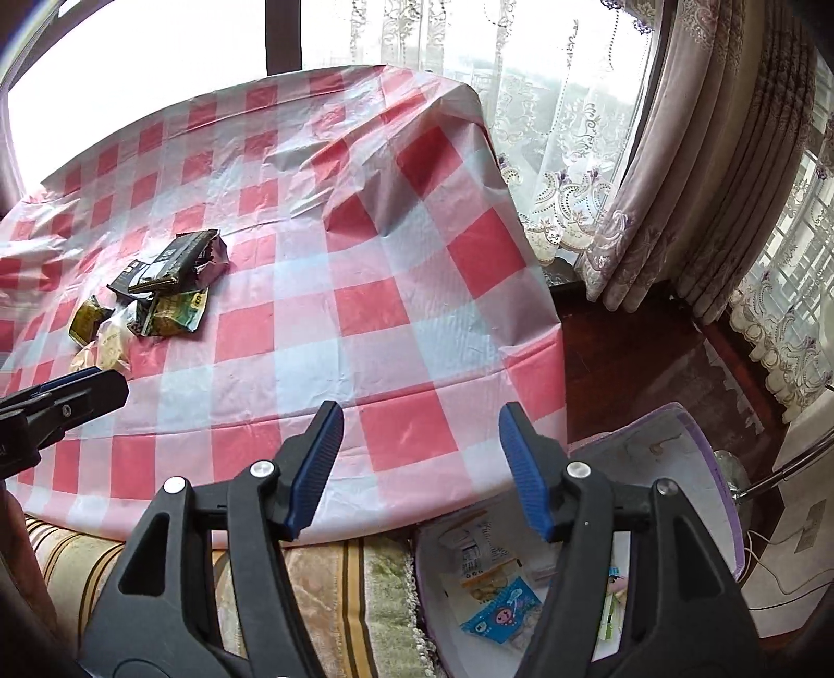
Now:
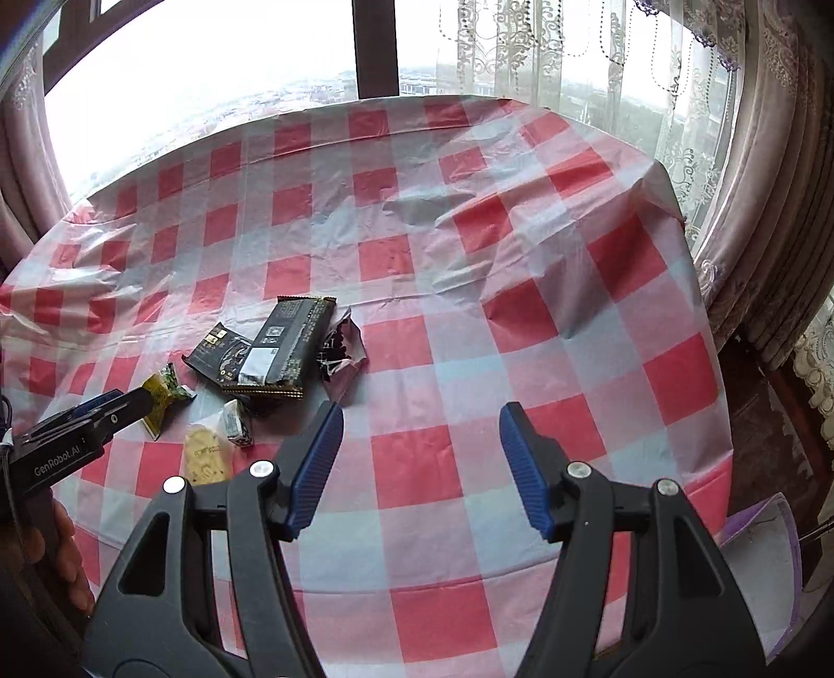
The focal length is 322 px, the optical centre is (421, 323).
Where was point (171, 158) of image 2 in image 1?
[109, 140]
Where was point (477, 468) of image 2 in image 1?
[288, 330]
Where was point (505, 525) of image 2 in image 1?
[304, 374]
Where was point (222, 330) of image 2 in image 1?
[136, 262]
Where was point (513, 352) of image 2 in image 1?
[340, 251]
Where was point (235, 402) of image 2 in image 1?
[135, 302]
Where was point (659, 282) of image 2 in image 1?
[456, 175]
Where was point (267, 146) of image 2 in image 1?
[183, 123]
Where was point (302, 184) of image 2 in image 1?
[206, 150]
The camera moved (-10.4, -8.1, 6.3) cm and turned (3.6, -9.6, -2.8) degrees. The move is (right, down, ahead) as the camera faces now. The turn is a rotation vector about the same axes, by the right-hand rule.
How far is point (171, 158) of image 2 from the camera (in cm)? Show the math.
Match in image 1: (109, 140)
Lens distortion: too large to triangulate
Depth: about 35.8 cm
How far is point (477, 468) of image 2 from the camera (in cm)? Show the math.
Match in image 1: (288, 330)
Lens distortion: too large to triangulate
Depth: about 20.0 cm
